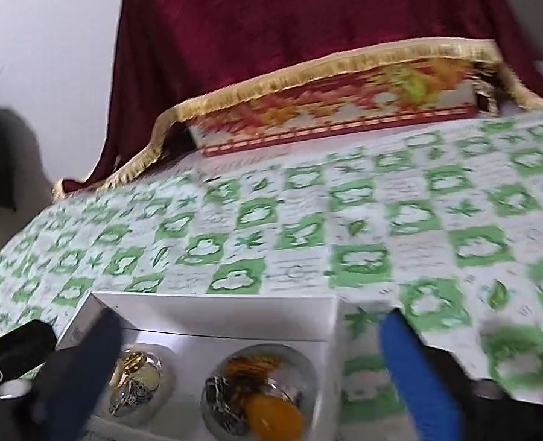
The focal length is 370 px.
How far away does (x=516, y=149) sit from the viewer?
0.318 metres

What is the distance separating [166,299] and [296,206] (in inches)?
6.47

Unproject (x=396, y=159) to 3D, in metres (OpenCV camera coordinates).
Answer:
(0.130, -0.063, 0.367)

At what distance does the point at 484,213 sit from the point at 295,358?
7.55 inches

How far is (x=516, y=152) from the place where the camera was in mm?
314

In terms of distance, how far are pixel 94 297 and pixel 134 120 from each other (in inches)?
13.11

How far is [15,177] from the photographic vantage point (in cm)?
98.5

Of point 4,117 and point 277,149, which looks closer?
point 277,149

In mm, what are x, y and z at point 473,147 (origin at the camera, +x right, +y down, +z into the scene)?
(213, -75, 343)

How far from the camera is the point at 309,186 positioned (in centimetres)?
37.5

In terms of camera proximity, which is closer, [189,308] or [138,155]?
[189,308]

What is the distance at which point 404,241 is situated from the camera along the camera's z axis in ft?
0.894

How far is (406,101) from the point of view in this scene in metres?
0.428

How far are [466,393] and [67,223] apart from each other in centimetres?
54.2

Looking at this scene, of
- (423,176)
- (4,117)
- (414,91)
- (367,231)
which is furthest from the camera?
(4,117)

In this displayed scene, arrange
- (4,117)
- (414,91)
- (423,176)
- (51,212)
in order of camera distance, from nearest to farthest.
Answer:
1. (423,176)
2. (414,91)
3. (51,212)
4. (4,117)

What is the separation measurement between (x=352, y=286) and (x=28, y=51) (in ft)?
3.141

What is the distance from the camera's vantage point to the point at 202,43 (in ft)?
1.408

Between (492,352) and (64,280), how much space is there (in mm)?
402

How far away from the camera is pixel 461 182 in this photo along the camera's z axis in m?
0.308

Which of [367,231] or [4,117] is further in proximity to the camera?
[4,117]

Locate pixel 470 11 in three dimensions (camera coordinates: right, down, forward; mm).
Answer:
(224, -228, 320)

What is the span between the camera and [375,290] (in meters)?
0.242
